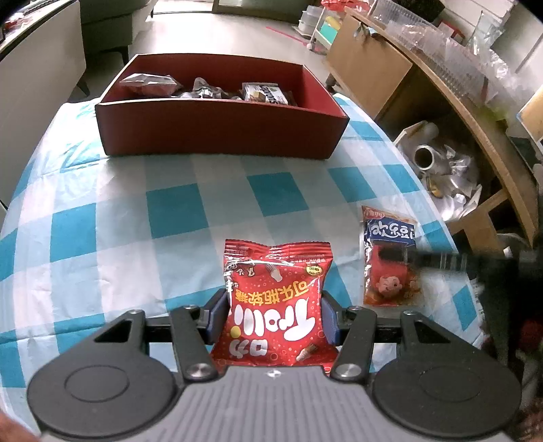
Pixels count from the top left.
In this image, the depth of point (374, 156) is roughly 364 millimeters.
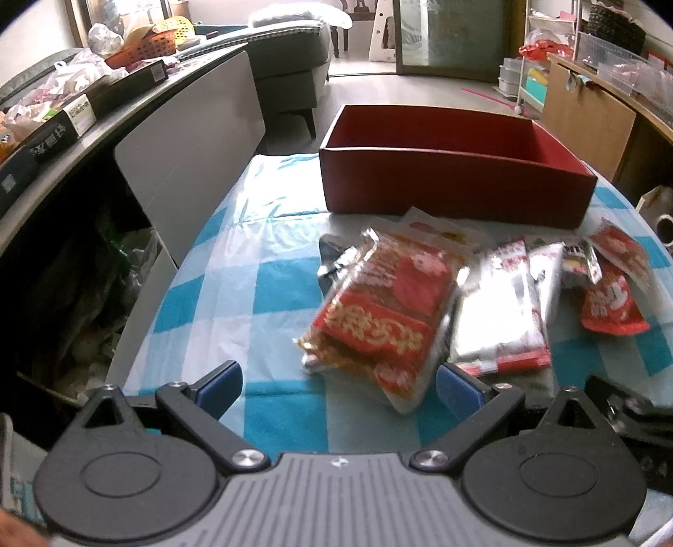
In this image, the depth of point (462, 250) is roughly 238 millimeters.
